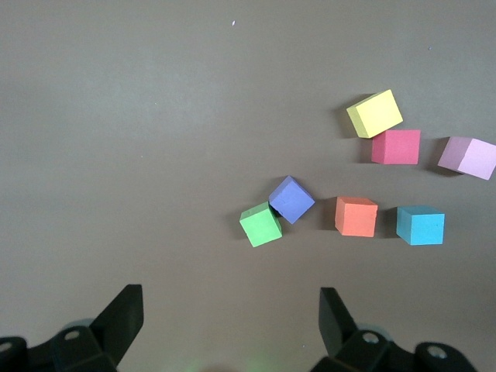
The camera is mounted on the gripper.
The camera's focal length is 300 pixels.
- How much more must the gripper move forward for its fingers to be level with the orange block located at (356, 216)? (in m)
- 0.387 m
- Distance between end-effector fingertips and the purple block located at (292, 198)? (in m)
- 0.395 m
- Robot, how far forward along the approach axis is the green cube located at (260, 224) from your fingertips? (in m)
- 0.393 m
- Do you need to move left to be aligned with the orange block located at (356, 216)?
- No
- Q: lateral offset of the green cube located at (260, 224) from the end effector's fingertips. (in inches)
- Right: 1.1 in
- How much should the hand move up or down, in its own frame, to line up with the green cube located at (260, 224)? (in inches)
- Down: 1.5 in
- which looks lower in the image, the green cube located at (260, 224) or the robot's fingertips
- The robot's fingertips
